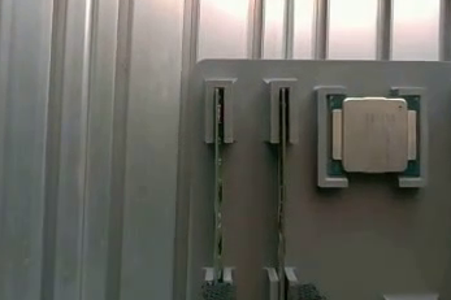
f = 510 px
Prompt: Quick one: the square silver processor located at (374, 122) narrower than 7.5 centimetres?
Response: yep

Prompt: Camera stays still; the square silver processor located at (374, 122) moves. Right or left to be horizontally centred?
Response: left

